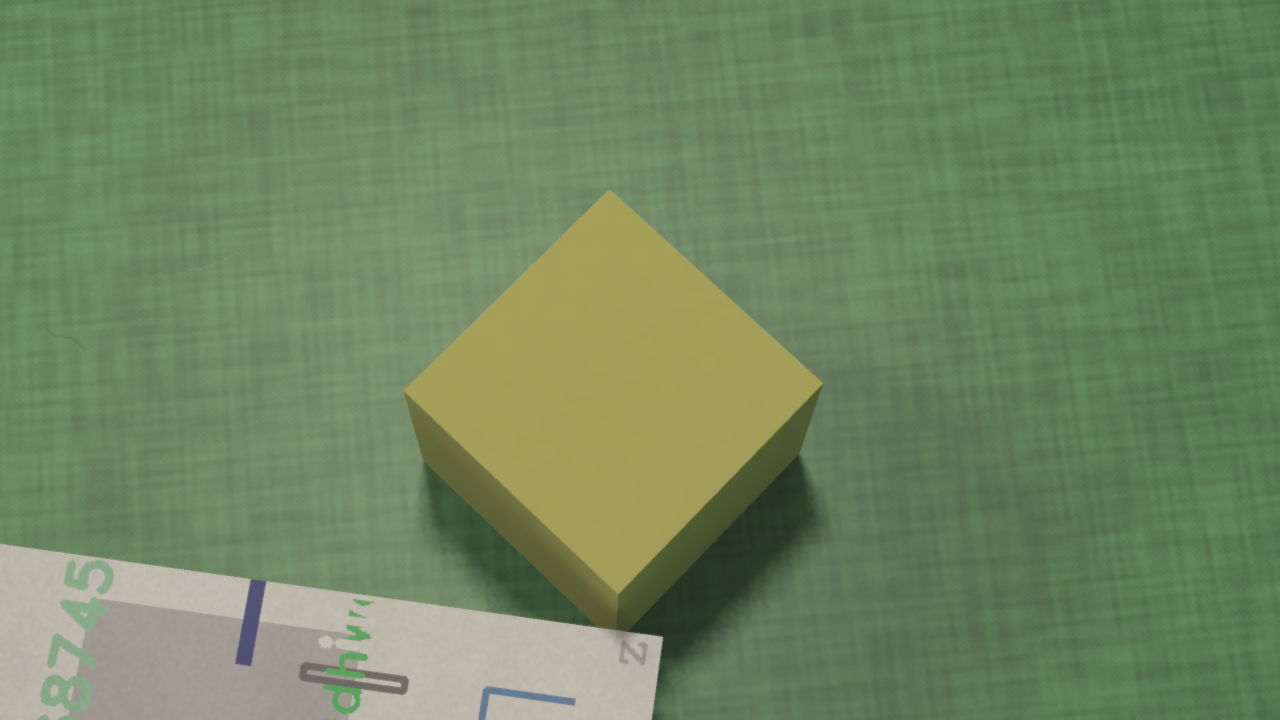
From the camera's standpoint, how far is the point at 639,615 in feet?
1.268

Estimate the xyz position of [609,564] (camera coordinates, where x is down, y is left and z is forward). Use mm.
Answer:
(29, 4, 349)

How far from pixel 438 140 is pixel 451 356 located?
2.58 inches

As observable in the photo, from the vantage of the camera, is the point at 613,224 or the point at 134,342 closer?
the point at 613,224

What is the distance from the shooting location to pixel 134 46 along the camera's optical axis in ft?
1.362

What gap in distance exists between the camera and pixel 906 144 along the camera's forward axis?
413mm

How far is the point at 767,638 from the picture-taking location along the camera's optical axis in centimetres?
39.0

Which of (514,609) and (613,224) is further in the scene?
(514,609)

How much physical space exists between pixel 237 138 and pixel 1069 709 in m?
0.164

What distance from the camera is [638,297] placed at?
0.360 m

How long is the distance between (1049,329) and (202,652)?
14.6 cm

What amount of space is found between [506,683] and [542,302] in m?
0.055

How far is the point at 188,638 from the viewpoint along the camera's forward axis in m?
0.360

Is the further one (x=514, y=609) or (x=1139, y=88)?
(x=1139, y=88)

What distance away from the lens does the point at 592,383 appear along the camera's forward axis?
356 millimetres

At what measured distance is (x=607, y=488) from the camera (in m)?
0.352

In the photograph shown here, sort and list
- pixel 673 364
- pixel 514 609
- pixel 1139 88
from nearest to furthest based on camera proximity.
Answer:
pixel 673 364
pixel 514 609
pixel 1139 88

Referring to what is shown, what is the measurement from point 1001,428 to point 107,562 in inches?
5.60

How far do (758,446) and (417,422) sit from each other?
5.2cm

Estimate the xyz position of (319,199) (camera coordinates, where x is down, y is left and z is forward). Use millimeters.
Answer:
(-26, 53, 408)

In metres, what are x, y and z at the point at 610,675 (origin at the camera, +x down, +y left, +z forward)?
(0.046, 0.004, 0.360)

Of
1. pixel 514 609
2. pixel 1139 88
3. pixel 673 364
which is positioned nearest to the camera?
pixel 673 364

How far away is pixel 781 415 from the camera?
0.356 meters
